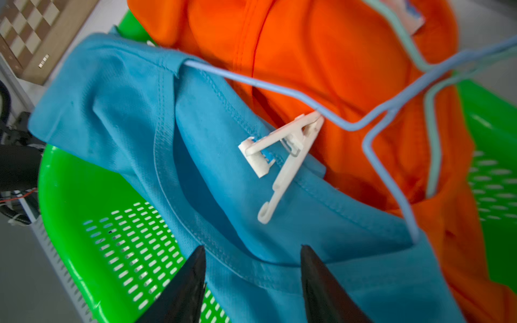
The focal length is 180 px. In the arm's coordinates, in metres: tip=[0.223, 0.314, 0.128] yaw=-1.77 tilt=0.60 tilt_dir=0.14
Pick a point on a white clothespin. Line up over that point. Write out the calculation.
White clothespin: pixel (299, 136)
Going straight down, the gripper lands at: (262, 239)
Offset right in the picture ~ 0.024 m
Offset up in the picture ~ 0.063 m
Picture right, in the arm's axes = (cos(yaw), sin(yaw)) = (cos(-1.77), sin(-1.77)) = (-0.198, -0.980)
Picture up, in the arm's axes = (-sin(yaw), cos(yaw)) = (0.980, -0.198)
Move = offset right * picture right + offset up * picture up = 0.024 * (-0.198, -0.980) + 0.063 * (0.980, -0.198) = (0.057, -0.036) m
Target = tip + move = (0.223, 0.314) + (0.057, -0.036) = (0.280, 0.278) m
Length of the move = sqrt(0.057**2 + (-0.036)**2) = 0.067 m
Lined up before moving (within 0.02 m)? 0.067 >= 0.02, so no
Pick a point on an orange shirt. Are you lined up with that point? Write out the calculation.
Orange shirt: pixel (325, 48)
Going straight down, the gripper lands at: (262, 239)
Offset right in the picture ~ 0.040 m
Offset up in the picture ~ 0.108 m
Picture right, in the arm's axes = (cos(yaw), sin(yaw)) = (cos(-1.77), sin(-1.77)) = (-0.198, -0.980)
Picture up, in the arm's axes = (-sin(yaw), cos(yaw)) = (0.980, -0.198)
Move = offset right * picture right + offset up * picture up = 0.040 * (-0.198, -0.980) + 0.108 * (0.980, -0.198) = (0.098, -0.061) m
Target = tip + move = (0.223, 0.314) + (0.098, -0.061) = (0.321, 0.253) m
Length of the move = sqrt(0.098**2 + (-0.061)**2) = 0.115 m
Lined up (within 0.02 m)? 0.115 >= 0.02, so no
